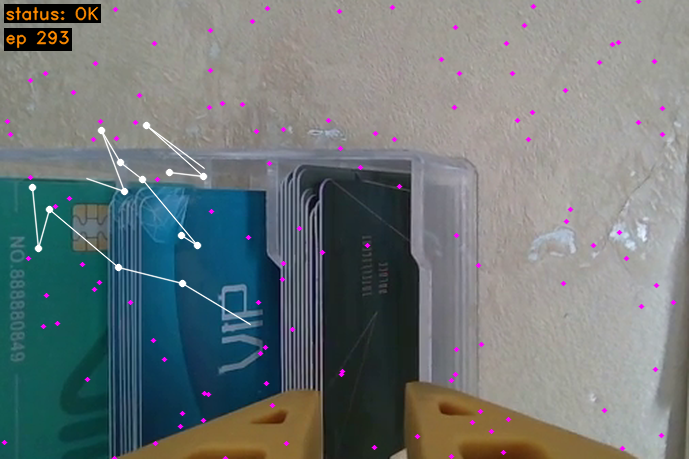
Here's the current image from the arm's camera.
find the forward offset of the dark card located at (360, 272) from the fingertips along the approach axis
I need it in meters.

0.034 m

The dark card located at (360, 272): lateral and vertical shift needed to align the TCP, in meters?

0.000 m right, then 0.006 m up

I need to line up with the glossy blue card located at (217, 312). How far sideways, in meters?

0.033 m left

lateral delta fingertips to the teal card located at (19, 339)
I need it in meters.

0.074 m left

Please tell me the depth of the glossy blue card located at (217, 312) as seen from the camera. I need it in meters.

0.124 m

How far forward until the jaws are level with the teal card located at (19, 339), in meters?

0.021 m

